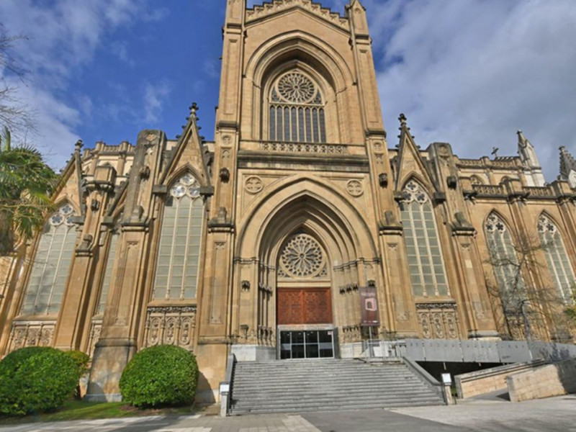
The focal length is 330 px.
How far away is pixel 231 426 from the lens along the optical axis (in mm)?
8594

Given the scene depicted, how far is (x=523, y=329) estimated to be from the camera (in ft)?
68.5

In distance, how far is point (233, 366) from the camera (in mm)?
14086

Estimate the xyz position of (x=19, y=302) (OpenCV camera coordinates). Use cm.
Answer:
(-1496, 480, 1861)

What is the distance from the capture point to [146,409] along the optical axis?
11906mm

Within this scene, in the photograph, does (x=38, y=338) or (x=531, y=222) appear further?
(x=531, y=222)

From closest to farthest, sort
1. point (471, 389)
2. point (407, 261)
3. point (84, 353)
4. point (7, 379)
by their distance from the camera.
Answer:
point (7, 379), point (471, 389), point (84, 353), point (407, 261)

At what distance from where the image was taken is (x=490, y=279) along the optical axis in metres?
22.0

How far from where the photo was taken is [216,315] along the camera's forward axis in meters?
16.0

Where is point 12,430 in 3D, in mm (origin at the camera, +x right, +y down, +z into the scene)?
(-7289, 5670, 8828)

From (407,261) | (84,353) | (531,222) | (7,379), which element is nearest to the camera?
(7,379)

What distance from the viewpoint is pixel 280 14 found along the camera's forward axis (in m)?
26.7

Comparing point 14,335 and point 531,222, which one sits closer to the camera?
point 14,335

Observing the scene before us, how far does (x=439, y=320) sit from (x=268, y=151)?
13872 mm

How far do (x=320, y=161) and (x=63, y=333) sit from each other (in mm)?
17117

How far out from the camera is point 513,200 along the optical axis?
80.9ft

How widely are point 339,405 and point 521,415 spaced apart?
5371mm

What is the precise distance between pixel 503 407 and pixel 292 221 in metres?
13.4

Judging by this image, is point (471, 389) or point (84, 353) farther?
point (84, 353)

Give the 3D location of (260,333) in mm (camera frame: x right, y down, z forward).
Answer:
(-1422, 6002, 17109)

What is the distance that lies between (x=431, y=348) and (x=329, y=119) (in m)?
16.6

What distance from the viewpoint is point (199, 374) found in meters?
14.7

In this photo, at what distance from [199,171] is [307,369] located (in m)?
12.7
